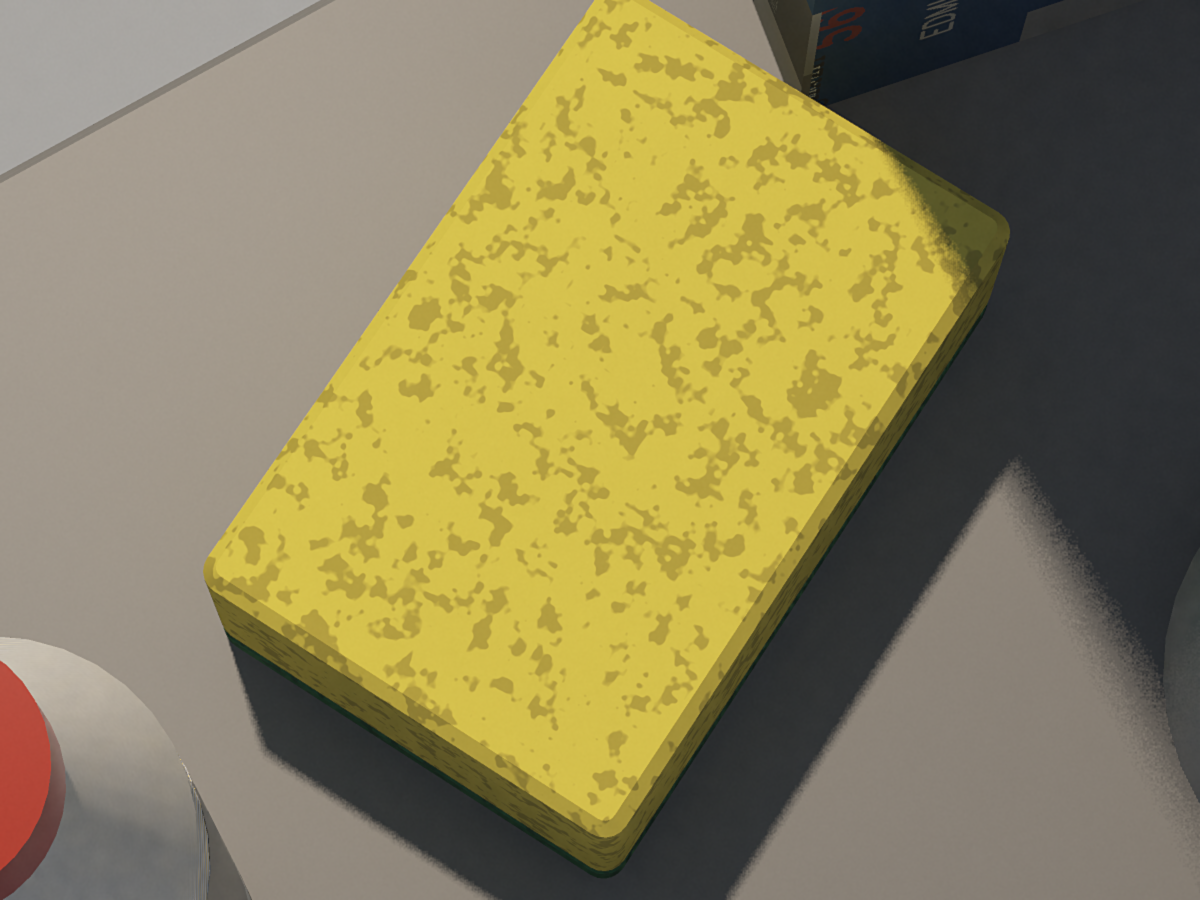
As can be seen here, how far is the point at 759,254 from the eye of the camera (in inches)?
22.99

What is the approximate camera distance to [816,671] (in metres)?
0.608

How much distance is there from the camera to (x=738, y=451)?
1.890ft

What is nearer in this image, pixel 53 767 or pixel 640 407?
pixel 53 767

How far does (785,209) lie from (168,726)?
12.2 centimetres

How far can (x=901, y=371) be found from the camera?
0.579 metres

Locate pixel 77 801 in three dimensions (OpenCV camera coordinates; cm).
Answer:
(-6.0, 4.0, 45.5)

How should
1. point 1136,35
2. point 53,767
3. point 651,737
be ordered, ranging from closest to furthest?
point 53,767 < point 651,737 < point 1136,35

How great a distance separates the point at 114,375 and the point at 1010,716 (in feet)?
0.484

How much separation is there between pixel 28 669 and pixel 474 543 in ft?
0.370

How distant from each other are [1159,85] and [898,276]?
7.4 cm

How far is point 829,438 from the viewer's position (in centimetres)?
57.7

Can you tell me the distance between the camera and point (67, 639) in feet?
1.996

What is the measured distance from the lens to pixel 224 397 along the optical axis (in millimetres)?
619

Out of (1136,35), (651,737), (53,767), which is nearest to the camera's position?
(53,767)

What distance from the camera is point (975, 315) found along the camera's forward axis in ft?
1.994

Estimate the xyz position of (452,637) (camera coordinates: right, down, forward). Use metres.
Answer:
(-0.021, 0.027, 0.569)

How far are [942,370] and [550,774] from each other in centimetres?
9.5

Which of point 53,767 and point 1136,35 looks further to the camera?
point 1136,35

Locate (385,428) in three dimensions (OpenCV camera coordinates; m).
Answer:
(-0.031, -0.003, 0.577)

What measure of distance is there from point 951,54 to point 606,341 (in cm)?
8.6

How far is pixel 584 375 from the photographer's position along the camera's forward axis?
1.900ft
